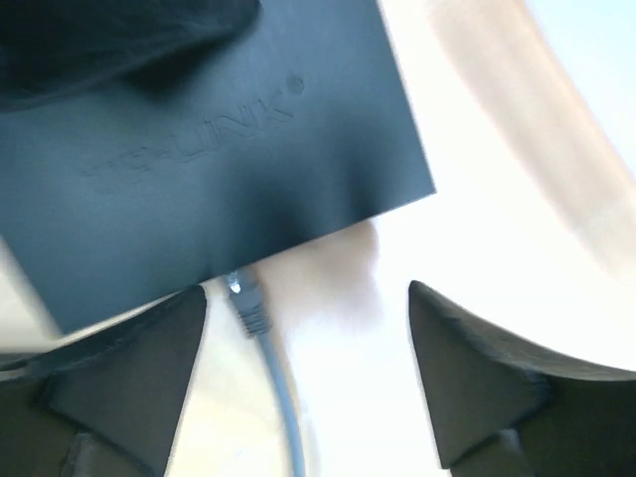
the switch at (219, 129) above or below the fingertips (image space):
above
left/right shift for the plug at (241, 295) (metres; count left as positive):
0.029
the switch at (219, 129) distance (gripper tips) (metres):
0.066
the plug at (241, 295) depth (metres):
0.175
